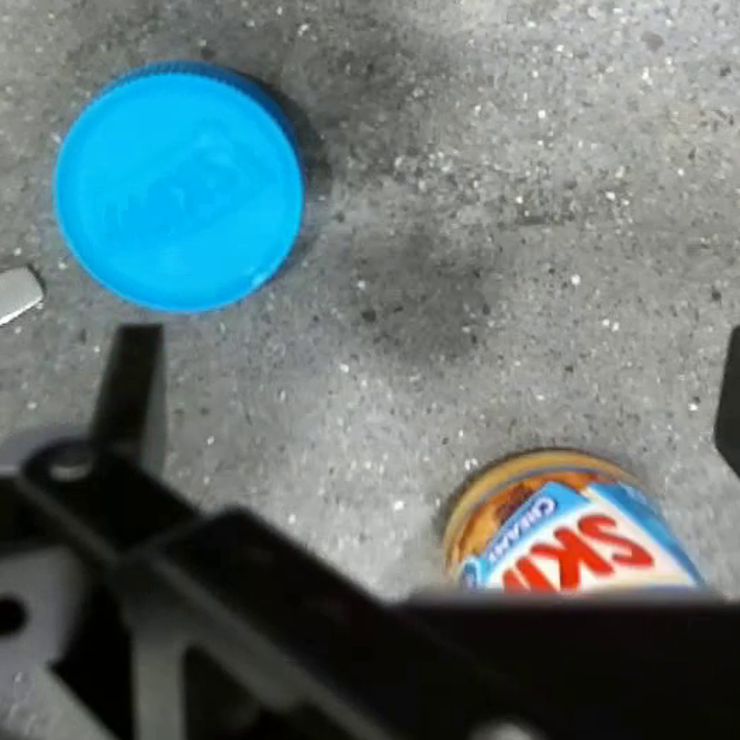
the blue lid seen at 177,162 breadth:
7.1 cm
depth of the blue lid seen at 177,162:
29.2 cm
